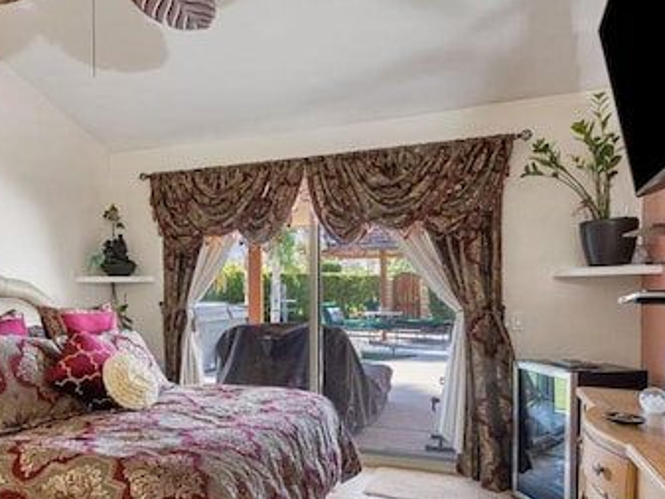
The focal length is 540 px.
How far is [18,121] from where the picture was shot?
3.69m

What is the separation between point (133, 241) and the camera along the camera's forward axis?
4482 mm

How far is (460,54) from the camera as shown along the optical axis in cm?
343

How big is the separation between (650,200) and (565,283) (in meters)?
0.65

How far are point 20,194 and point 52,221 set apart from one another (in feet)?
1.13

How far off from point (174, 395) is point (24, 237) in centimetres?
177

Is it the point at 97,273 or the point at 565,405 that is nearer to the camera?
the point at 565,405

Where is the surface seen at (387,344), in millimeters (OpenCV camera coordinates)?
(396, 736, 4190)

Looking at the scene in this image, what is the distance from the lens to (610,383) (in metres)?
3.05

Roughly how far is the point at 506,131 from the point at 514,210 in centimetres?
51

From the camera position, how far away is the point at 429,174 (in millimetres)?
3809

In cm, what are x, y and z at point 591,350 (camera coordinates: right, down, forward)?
(159, 65, 364)

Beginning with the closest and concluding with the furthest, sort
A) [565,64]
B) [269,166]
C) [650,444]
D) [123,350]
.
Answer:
[650,444] < [123,350] < [565,64] < [269,166]

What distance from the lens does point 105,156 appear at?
4.58 metres

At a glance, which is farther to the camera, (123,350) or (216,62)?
(216,62)

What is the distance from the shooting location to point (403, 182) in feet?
12.6

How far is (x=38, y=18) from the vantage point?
323 cm

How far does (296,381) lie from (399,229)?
142 cm

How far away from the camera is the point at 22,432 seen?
2.13 metres

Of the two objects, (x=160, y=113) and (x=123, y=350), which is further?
(x=160, y=113)

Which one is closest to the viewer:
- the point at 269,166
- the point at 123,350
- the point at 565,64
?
the point at 123,350

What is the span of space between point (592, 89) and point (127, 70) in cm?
295

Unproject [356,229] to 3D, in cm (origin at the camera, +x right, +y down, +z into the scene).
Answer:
(14, -12, 393)
